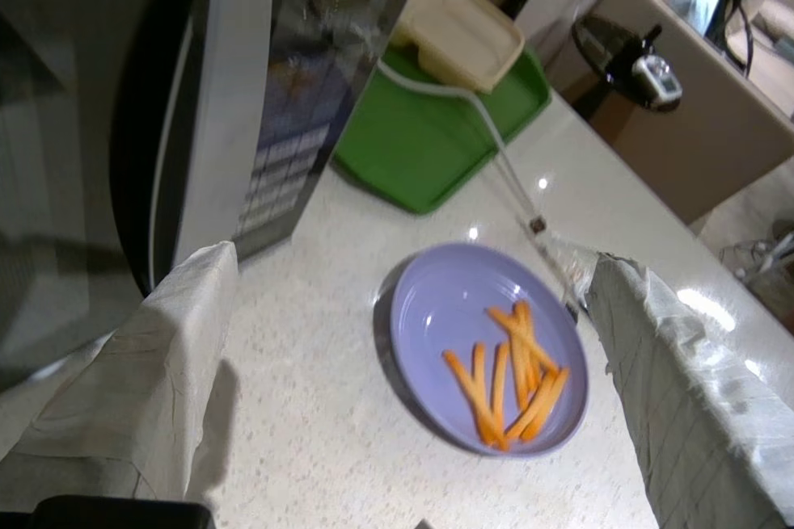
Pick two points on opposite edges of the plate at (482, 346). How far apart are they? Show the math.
True size ≈ 19.5 cm
Endpoints: (410, 262), (565, 441)
Apparent size = √((565 − 410)² + (441 − 262)²) = 237 px
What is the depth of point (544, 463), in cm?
43.1
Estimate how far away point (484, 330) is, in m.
0.466
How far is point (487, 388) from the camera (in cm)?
43.7
